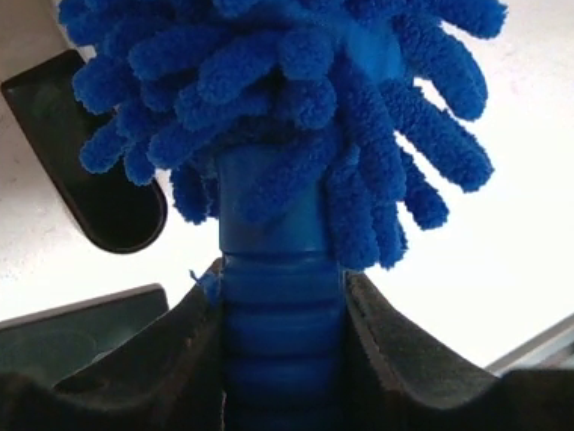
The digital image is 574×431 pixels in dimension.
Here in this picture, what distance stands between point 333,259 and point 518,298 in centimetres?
23.4

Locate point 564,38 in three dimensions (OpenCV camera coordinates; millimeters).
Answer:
(142, -90, 298)

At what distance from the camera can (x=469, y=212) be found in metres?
0.295

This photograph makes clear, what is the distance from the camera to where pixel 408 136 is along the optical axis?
0.364 ft

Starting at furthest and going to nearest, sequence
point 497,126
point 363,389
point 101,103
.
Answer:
1. point 497,126
2. point 101,103
3. point 363,389

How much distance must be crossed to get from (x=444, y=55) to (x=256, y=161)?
4.0 centimetres

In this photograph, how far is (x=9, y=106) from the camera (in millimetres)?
174

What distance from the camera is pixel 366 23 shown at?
102 millimetres

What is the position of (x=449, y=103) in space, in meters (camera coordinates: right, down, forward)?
(0.031, -0.021, 0.113)

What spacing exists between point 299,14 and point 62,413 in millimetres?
77

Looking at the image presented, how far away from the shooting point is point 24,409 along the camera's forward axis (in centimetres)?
3.6

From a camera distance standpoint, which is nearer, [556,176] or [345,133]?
[345,133]

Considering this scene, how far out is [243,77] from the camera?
0.097 meters

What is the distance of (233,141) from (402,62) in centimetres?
3.5

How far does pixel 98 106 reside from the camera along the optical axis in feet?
0.376

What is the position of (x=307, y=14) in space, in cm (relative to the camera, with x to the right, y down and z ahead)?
(0.3, -3.4, 9.9)

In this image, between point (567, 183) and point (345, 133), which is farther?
point (567, 183)

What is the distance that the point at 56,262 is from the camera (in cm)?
23.5

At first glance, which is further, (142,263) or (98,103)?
(142,263)

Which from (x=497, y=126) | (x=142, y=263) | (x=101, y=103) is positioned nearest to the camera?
(x=101, y=103)

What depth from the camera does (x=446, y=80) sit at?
0.111 meters

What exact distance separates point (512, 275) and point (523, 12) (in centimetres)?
13.3

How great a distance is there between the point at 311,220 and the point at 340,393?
3.3 centimetres
